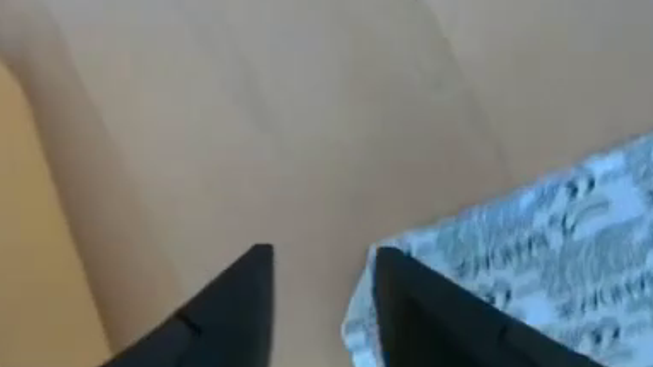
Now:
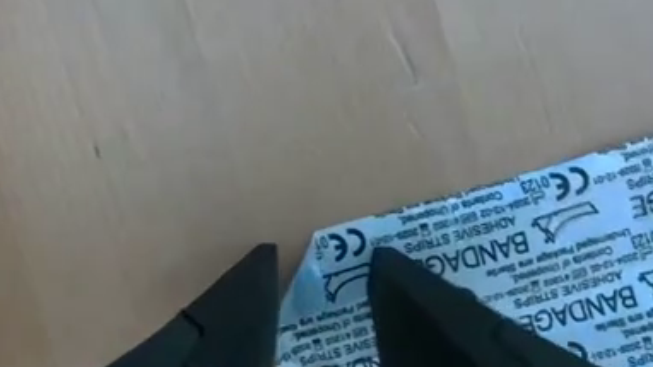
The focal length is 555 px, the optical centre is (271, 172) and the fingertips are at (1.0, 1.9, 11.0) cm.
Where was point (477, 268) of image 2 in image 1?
[506, 266]
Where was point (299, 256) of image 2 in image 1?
[361, 265]
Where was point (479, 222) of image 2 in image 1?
[502, 225]
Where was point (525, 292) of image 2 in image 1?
[554, 283]
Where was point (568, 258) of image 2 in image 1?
[589, 249]
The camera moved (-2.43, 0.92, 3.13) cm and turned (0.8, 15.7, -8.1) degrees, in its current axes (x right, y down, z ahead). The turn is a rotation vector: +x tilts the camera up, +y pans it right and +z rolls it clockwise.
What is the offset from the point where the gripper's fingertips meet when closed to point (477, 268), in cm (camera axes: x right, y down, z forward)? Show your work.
In image 1: (506, 266)
Lens distortion: small
Corrected for the turn = (506, 266) rotated by (-0.8, -15.7, 8.1) degrees = (328, 287)
Disparity in x = 328 − 477 = -149 px
Pixels from centre = 328 − 271 = 57 px
Depth = (focal length × move right − pixels from centre × move ahead) / disparity = (555 × (-2.43) − 57 × 3.13) / (-149) = (-1348.65 − 178.41) / (-149) = -1527.06 / (-149) = 10.2 cm
Right of the camera = (x − centre x) × depth / focal length = (477 − 271) × 10.2 / 555 = 3.8 cm
Down from the camera = (y − centre y) × depth / focal length = (268 − 172) × 10.2 / 555 = 1.8 cm
Offset = (right, down, depth) − fingertips = (3.8, 1.8, 10.2) − (1.0, 1.9, 11.0) = (2.8, -0.1, -0.8) cm
Between the fingers? maybe
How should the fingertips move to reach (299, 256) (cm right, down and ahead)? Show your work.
In image 1: (361, 265)
Lens distortion: small
Corrected for the turn = (361, 265) rotated by (-0.8, -15.7, 8.1) degrees = (194, 274)
Disparity in x = 194 − 299 = -105 px
Pixels from centre = 194 − 271 = -77 px
Depth = (focal length × move right − pixels from centre × move ahead) / disparity = (555 × (-2.43) − (-77) × 3.13) / (-105) = (-1348.65 − (-241.01)) / (-105) = -1107.64 / (-105) = 10.5 cm
Right of the camera = (x − centre x) × depth / focal length = (299 − 271) × 10.5 / 555 = 0.5 cm
Down from the camera = (y − centre y) × depth / focal length = (256 − 172) × 10.5 / 555 = 1.6 cm
Offset = (right, down, depth) − fingertips = (0.5, 1.6, 10.5) − (1.0, 1.9, 11.0) = (-0.5, -0.3, -0.5) cm
Between the fingers? yes
